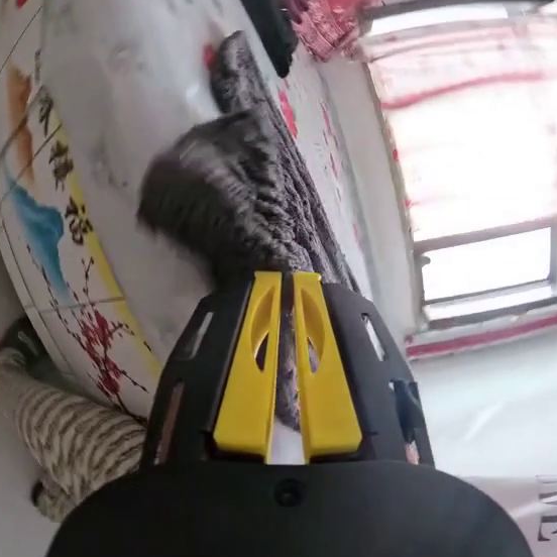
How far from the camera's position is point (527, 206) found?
75.42 inches

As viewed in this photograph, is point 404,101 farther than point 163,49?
Yes

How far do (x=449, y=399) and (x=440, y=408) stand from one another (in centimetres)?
12.0

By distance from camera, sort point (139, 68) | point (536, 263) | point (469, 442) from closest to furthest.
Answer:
point (139, 68), point (469, 442), point (536, 263)

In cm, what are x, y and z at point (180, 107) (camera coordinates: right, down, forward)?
(-13.5, -22.7, 32.9)

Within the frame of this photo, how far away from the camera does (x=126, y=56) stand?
0.24 m

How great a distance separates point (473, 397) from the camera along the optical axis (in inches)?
75.00

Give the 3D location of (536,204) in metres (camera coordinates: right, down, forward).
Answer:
(2.337, -0.669, 1.866)

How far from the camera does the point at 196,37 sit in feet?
1.25

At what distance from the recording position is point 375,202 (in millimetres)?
2234

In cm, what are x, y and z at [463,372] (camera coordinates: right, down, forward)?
(167.5, 87.3, 217.1)

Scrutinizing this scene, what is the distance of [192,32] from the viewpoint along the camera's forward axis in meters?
0.37

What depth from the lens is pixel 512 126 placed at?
64.33 inches

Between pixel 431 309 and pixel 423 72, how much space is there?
223.3cm

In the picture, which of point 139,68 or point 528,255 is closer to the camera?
point 139,68

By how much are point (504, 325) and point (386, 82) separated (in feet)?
7.99

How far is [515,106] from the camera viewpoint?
1543 millimetres

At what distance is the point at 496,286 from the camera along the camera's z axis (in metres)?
2.47

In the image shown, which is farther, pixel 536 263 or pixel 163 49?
pixel 536 263

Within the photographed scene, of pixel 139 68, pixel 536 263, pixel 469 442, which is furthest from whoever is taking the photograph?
pixel 536 263

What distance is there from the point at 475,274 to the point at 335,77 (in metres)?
2.32

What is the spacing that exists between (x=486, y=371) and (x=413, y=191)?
1761 millimetres

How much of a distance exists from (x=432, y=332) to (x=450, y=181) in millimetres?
1403
